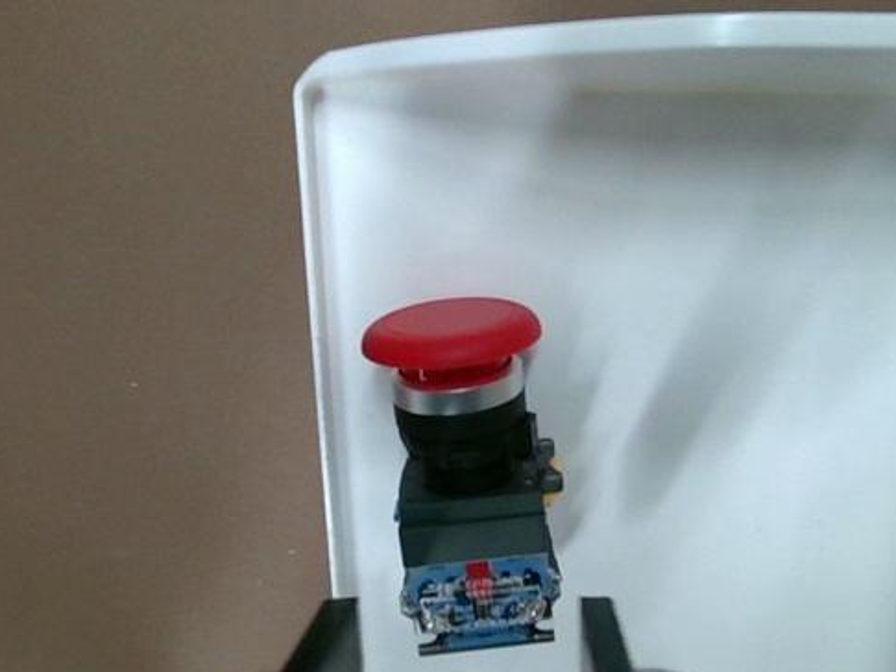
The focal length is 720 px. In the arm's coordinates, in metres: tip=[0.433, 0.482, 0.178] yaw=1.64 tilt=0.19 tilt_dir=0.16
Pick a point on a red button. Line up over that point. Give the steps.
Red button: pixel (457, 462)
Where the gripper would land: (467, 619)
Gap right in the image ≈ -0.002 m
Gap up in the image ≈ 0.032 m
Image right, in the arm's axes = (cos(yaw), sin(yaw)) = (cos(1.64), sin(1.64)) = (-0.069, 0.998)
Image up, in the arm's axes = (-sin(yaw), cos(yaw)) = (-0.998, -0.069)
Move = gap right × image right + gap up × image up = -0.002 × (-0.069, 0.998) + 0.032 × (-0.998, -0.069) = (-0.032, -0.004) m
Target = tip + move = (0.433, 0.482) + (-0.032, -0.004) = (0.401, 0.478) m
Distance to move = √((-0.032)² + (-0.004)²) = 0.032 m
Already lined up (within 0.02 m)? 0.032 ≥ 0.02, so no
